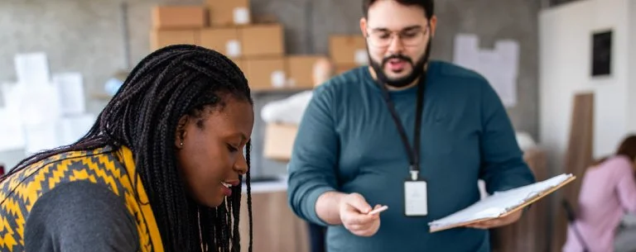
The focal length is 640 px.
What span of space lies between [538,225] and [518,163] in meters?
3.28

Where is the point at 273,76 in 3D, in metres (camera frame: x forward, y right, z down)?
(4.43, -0.31, -0.34)

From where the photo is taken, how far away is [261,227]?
12.2 feet

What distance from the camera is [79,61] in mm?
4539

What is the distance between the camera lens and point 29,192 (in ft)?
2.58

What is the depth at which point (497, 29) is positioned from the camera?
490cm

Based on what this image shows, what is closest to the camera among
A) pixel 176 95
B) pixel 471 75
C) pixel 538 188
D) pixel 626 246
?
pixel 176 95

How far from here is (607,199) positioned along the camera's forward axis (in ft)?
11.1

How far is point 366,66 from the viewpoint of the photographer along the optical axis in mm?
1621

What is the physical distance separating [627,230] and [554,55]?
1.67 metres

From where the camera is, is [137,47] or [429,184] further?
[137,47]

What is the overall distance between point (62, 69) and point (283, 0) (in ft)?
5.41

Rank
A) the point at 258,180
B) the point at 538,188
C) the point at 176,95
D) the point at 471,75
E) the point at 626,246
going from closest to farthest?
the point at 176,95 → the point at 538,188 → the point at 471,75 → the point at 626,246 → the point at 258,180

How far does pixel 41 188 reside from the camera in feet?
2.56

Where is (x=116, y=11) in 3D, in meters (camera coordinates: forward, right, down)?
(4.52, -1.42, -0.81)

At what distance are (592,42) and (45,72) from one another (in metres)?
3.75

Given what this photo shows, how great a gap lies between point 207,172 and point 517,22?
175 inches

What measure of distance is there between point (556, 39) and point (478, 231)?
3610 millimetres

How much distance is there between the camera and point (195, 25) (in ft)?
14.2

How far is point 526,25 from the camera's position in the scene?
4.94 metres

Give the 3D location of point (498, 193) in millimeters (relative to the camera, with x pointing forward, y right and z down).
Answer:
(1455, 412, 154)

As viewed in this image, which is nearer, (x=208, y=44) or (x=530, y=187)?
(x=530, y=187)

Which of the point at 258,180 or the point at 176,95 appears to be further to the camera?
the point at 258,180
